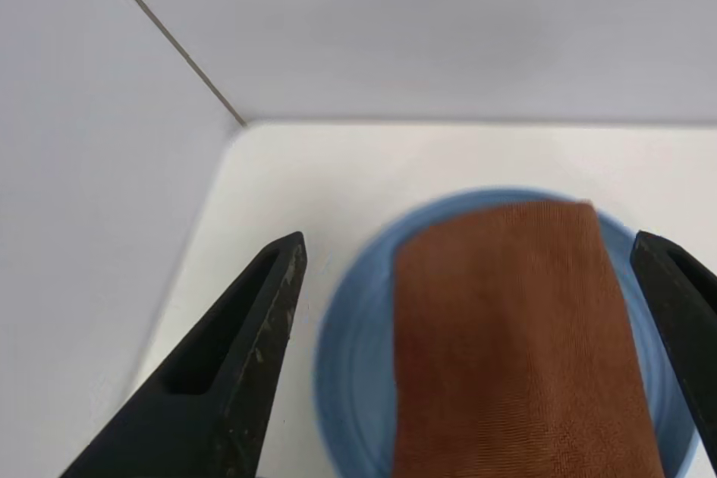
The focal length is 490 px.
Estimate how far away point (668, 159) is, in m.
0.316
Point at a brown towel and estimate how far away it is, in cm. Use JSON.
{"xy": [525, 439], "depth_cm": 21.0}
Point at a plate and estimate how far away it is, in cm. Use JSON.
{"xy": [353, 356], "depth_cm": 28.7}
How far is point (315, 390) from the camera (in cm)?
26.7
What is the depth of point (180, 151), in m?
0.358
